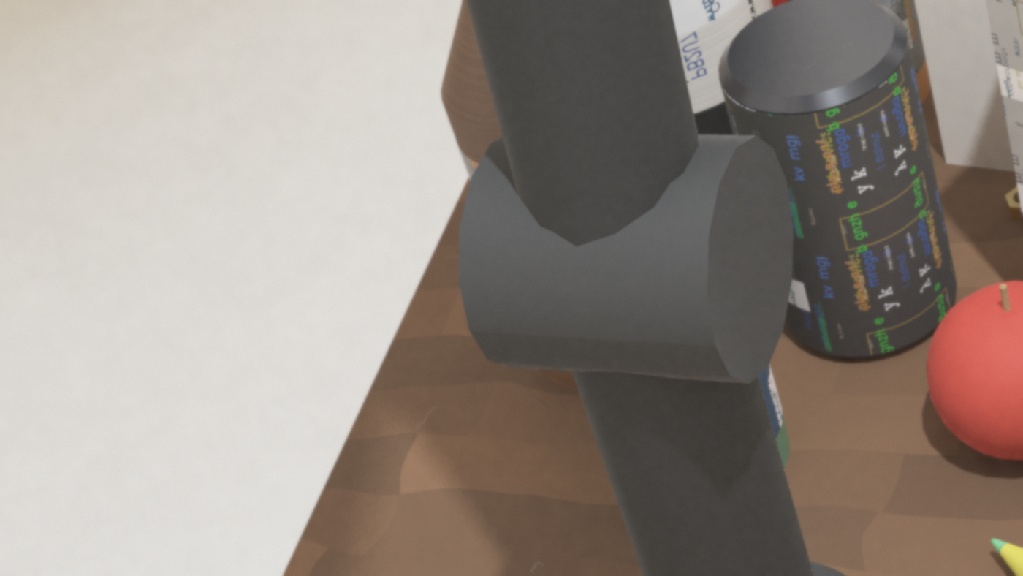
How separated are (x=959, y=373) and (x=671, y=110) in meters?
0.23

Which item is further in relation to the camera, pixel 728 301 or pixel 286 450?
pixel 286 450

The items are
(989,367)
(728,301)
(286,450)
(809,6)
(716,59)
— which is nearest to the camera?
(728,301)

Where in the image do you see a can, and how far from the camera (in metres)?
[847, 171], 0.801 metres

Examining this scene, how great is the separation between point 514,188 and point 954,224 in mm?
341

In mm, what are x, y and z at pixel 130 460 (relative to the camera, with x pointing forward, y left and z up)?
(1938, 314, -143)

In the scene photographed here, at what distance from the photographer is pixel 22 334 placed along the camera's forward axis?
2.11 meters

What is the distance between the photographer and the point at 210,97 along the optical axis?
7.626 feet

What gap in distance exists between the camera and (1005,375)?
2.518 ft

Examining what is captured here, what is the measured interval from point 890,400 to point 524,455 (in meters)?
0.14

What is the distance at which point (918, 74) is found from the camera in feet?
3.15

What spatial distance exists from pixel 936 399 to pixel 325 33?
162.7cm

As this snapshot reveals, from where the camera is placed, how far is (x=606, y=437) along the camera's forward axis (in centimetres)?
64.5

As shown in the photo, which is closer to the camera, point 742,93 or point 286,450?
point 742,93

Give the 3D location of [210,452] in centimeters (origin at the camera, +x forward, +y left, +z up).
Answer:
(191.8, 24.6, -13.5)

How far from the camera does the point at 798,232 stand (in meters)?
0.82

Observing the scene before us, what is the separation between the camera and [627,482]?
65.4 centimetres

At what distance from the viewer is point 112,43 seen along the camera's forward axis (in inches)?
96.68
